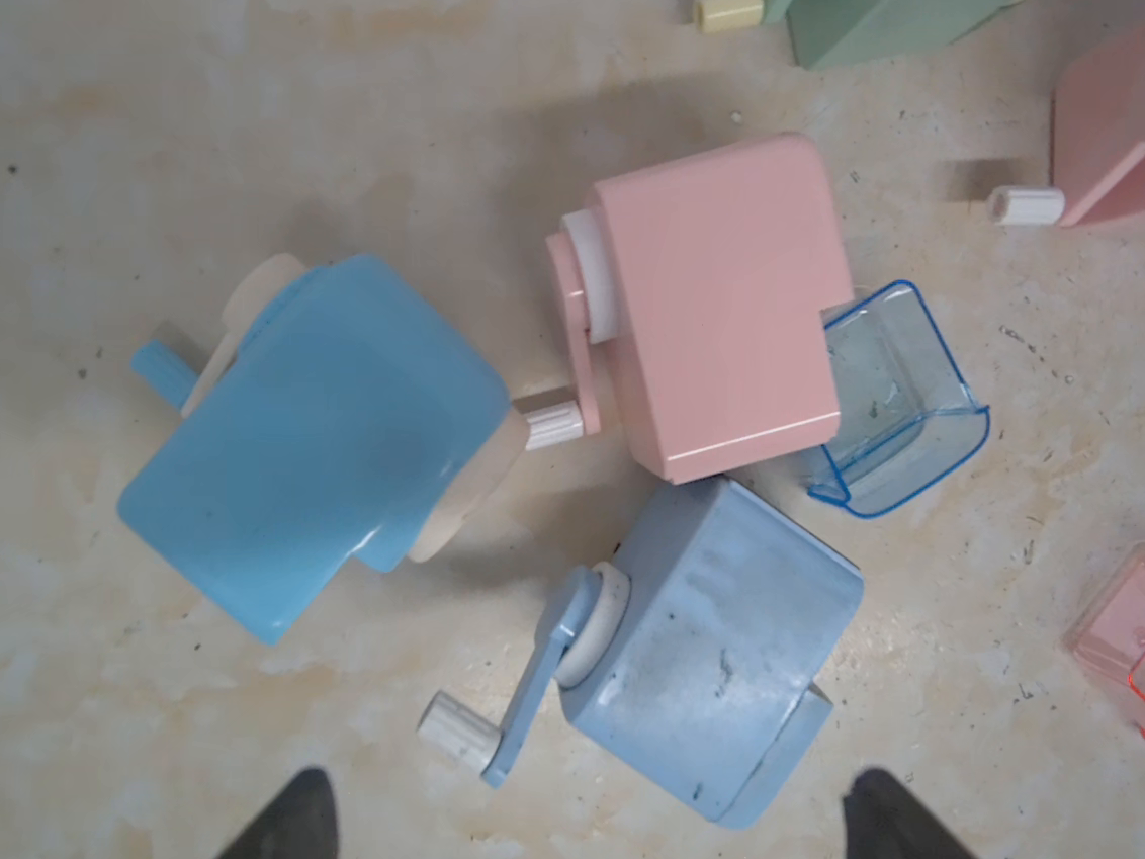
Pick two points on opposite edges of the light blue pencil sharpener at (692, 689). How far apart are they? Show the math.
Actual size ≈ 7.5 cm
Edge pixels: (558, 594), (797, 763)
Size in the image = sqrt((797 - 558)^2 + (763 - 594)^2) = 293 px
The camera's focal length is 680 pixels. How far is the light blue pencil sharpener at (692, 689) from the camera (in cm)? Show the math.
Distance = focal length * actual size / size in the image = 680 * 7.5 / 293 = 17.4 cm
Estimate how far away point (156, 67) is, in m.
0.197
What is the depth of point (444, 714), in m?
0.164
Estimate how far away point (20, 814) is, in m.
0.203
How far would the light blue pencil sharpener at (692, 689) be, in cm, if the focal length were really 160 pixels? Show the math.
Distance = focal length * actual size / size in the image = 160 * 7.5 / 293 = 4.1 cm
